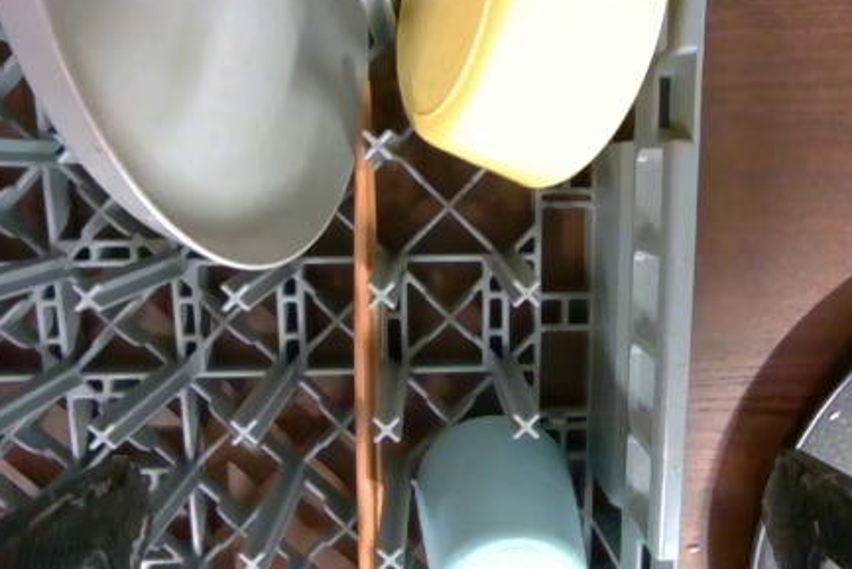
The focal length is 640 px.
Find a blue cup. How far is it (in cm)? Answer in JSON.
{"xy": [500, 518], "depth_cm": 23.9}
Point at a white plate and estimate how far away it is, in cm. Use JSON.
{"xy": [205, 85], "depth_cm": 19.5}
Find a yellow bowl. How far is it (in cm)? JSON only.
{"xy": [532, 36], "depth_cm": 18.3}
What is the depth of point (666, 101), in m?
0.24
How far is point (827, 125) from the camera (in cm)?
32.5
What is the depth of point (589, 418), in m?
0.32
